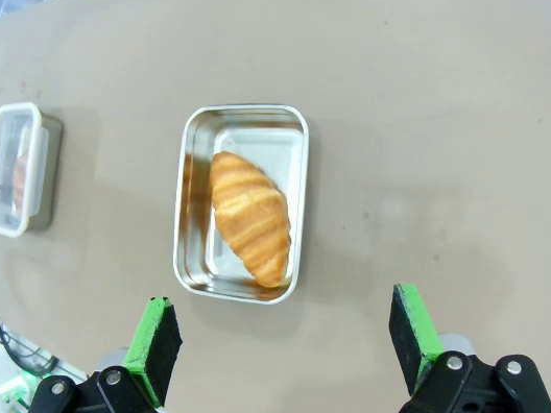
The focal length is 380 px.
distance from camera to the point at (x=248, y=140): 40 centimetres
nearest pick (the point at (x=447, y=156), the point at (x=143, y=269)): the point at (x=447, y=156)
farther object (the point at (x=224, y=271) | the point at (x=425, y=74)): the point at (x=224, y=271)
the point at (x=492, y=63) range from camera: 33 centimetres
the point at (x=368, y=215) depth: 36 centimetres
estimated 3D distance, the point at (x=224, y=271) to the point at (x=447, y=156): 26 centimetres
